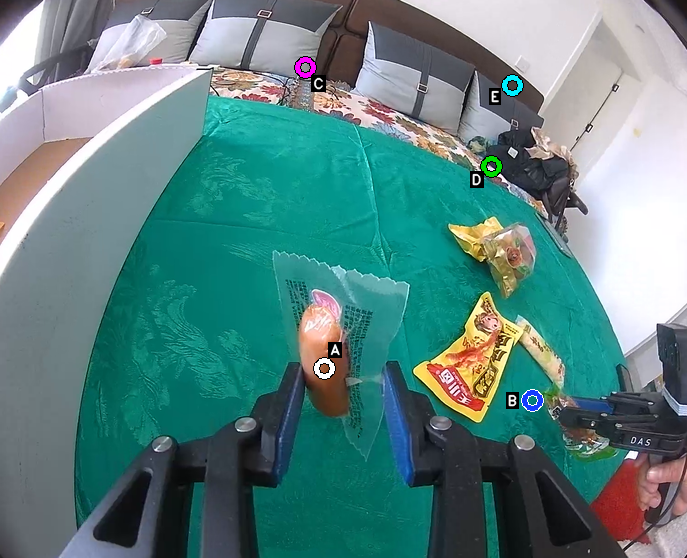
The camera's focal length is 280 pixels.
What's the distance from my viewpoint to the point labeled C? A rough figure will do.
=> 95 cm
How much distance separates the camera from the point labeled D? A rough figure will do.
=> 111 cm
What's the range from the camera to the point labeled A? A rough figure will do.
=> 10 cm
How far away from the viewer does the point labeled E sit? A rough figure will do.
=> 115 cm
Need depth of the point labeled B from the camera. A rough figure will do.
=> 23 cm
